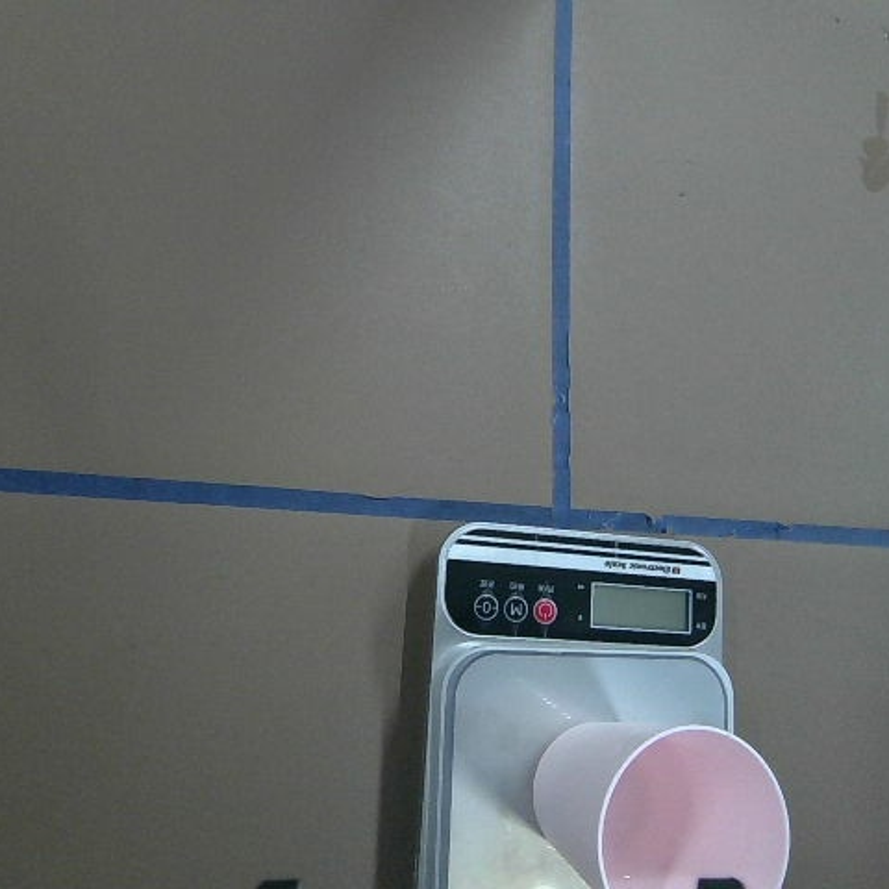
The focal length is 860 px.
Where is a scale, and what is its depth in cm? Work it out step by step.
Location: (562, 628)
Edges: (428, 704), (733, 723)
Size in the image = sqrt((733 - 428)^2 + (723 - 704)^2) = 306 px
Actual size ≈ 14.7 cm
Depth = focal length * actual size / size in the image = 860 * 14.7 / 306 = 41.3 cm
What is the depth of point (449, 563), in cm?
39.5
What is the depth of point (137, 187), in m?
0.400
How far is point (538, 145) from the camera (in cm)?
46.1
